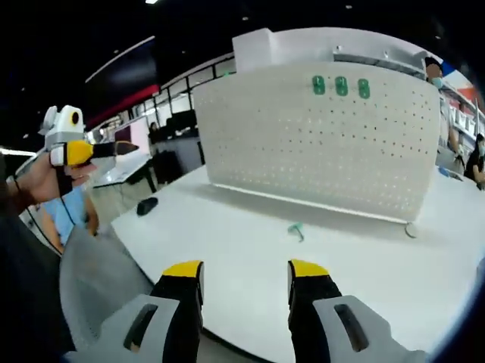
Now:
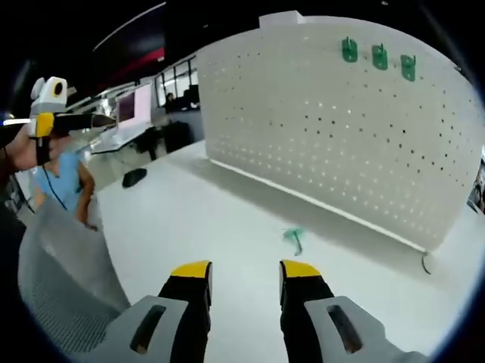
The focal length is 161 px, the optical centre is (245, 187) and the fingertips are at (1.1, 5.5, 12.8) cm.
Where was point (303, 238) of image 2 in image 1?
[303, 229]
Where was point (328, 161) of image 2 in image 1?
[313, 171]
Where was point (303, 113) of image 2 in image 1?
[288, 137]
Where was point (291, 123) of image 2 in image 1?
[279, 146]
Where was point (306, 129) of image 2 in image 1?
[291, 149]
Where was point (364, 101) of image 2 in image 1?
[333, 122]
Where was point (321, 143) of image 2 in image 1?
[305, 158]
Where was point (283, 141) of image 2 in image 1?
[274, 160]
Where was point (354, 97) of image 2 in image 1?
[325, 120]
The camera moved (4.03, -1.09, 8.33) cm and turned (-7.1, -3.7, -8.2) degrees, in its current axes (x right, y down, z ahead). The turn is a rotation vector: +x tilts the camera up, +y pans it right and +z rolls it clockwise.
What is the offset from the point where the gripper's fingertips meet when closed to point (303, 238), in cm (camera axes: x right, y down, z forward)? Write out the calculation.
Match in image 1: (303, 229)
Lens distortion: too large to triangulate
Estimated depth ≈ 25.5 cm
Right of the camera ≈ 10.0 cm
Down from the camera ≈ 8.8 cm
Offset = (right, down, depth) − fingertips = (10.0, 8.8, 25.5) − (1.1, 5.5, 12.8) = (8.9, 3.3, 12.7) cm
Between the fingers? no
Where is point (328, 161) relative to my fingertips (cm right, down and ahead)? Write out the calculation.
Match in image 1: (313, 171)
Lens distortion: small
Corrected for the turn = (313, 171) rotated by (7.1, 3.7, 8.2) degrees = (330, 161)
Disparity in x = 330 − 328 = 2 px, too small to triangulate
Estimated depth ≈ 26.9 cm
Right of the camera ≈ 15.5 cm
Down from the camera ≈ -4.8 cm
Offset = (right, down, depth) − fingertips = (15.5, -4.8, 26.9) − (1.1, 5.5, 12.8) = (14.4, -10.3, 14.1) cm
Between the fingers? no
